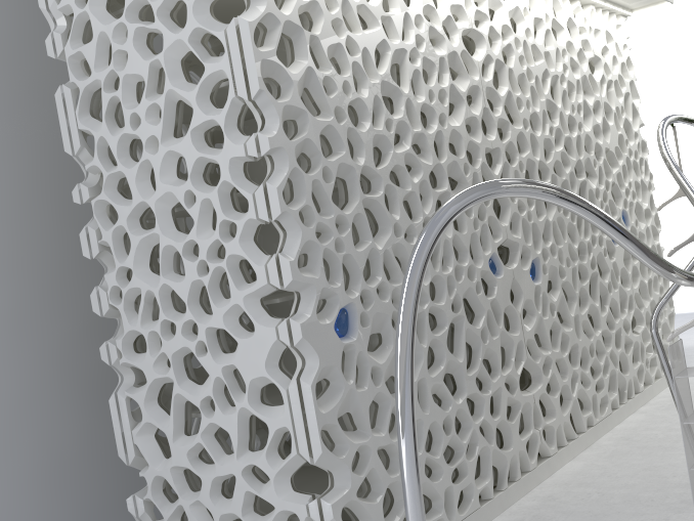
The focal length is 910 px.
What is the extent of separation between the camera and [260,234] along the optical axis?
4980mm

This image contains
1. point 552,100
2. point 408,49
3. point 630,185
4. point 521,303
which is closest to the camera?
point 408,49

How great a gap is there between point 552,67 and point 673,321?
2.73 meters

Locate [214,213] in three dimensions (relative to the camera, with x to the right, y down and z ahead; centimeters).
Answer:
(-59, -21, 405)

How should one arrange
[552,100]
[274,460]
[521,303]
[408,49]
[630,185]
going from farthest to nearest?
[630,185], [552,100], [521,303], [408,49], [274,460]

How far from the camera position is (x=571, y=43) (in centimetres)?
661

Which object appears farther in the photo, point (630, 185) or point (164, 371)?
point (630, 185)

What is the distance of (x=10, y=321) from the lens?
5.19 metres

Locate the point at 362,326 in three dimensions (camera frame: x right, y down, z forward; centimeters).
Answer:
(7, 30, 408)

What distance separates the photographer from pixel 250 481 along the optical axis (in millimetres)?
3949

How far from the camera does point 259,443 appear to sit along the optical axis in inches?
205

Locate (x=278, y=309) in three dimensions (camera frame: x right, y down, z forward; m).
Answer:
(-0.37, 0.27, 4.96)

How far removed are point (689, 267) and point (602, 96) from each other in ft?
9.37

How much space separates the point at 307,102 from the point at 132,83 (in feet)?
2.63

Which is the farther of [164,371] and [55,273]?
[55,273]

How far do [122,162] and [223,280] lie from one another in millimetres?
755

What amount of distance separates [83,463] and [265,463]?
203 centimetres

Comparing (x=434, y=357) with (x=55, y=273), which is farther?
(x=55, y=273)

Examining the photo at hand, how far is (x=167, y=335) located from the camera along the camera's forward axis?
4168 millimetres

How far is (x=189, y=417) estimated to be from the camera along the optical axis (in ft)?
13.9

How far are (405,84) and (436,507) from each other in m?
2.12

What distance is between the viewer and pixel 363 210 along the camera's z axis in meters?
4.15

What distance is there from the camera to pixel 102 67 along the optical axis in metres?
4.24
